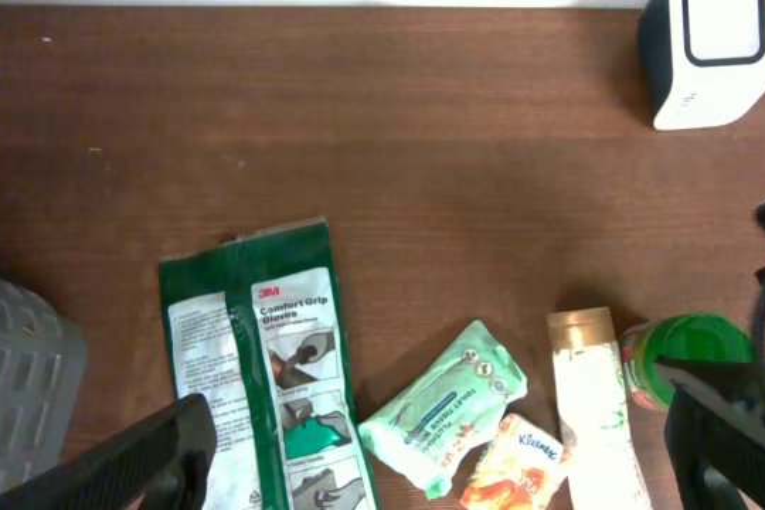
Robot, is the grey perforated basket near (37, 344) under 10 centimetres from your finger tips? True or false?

False.

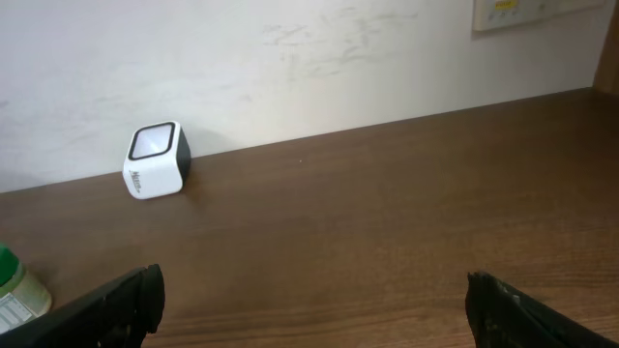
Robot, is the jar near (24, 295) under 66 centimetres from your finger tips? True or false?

True.

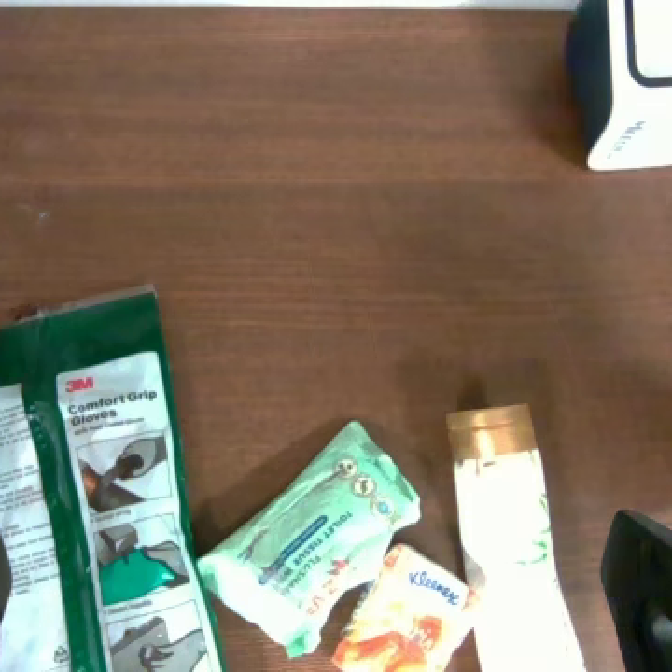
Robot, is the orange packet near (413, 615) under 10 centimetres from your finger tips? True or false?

False.

